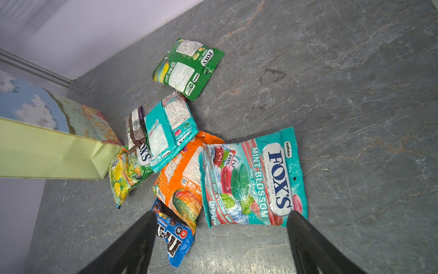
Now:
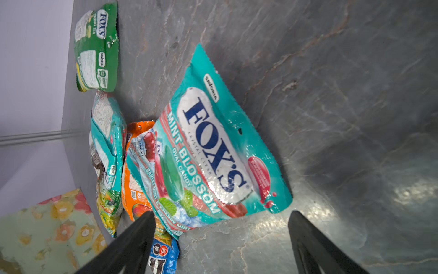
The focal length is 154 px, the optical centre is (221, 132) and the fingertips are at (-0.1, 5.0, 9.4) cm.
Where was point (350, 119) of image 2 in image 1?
[348, 198]
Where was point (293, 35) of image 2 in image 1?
[334, 148]
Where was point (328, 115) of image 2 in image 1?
[339, 192]
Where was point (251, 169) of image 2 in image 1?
[293, 201]
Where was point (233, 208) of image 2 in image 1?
[276, 218]
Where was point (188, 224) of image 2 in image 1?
[236, 218]
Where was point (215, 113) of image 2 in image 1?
[285, 163]
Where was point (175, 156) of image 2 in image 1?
[250, 173]
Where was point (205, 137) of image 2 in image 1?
[277, 172]
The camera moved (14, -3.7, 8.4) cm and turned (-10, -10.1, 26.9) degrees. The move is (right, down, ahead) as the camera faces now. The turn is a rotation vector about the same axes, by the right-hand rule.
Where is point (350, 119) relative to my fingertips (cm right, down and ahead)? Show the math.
Match in image 1: (348, 198)
Lens distortion: small
Corrected for the turn = (348, 198) rotated by (10, 10.1, -26.9) degrees = (411, 98)
Parallax in x = 411 − 350 = 61 px
Pixels from centre = 411 − 221 = 190 px
Depth = (focal length × move right − pixels from centre × move ahead) / parallax = (154 × 14 − 190 × 8.4) / 61 = (2156 − 1596) / 61 = 560 / 61 = 9.2 cm
Right of the camera = (x − centre x) × depth / focal length = (350 − 221) × 9.2 / 154 = 7.7 cm
Down from the camera = (y − centre y) × depth / focal length = (119 − 132) × 9.2 / 154 = -0.8 cm
Offset = (right, down, depth) − fingertips = (7.7, -0.8, 9.2) − (-0.1, 5.0, 9.4) = (7.8, -5.8, -0.2) cm
If I closed now, would that point be between the fingertips? no
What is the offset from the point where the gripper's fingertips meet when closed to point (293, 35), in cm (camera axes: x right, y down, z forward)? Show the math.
Match in image 1: (334, 148)
Lens distortion: small
Corrected for the turn = (334, 148) rotated by (10, 10.1, -26.9) degrees = (373, 52)
Parallax in x = 373 − 293 = 80 px
Pixels from centre = 373 − 221 = 152 px
Depth = (focal length × move right − pixels from centre × move ahead) / parallax = (154 × 14 − 152 × 8.4) / 80 = (2156 − 1276.8) / 80 = 879.2 / 80 = 11.0 cm
Right of the camera ≈ 5.1 cm
Down from the camera ≈ -6.5 cm
Offset = (right, down, depth) − fingertips = (5.1, -6.5, 11.0) − (-0.1, 5.0, 9.4) = (5.2, -11.5, 1.6) cm
If I closed now, would that point be between the fingertips? no
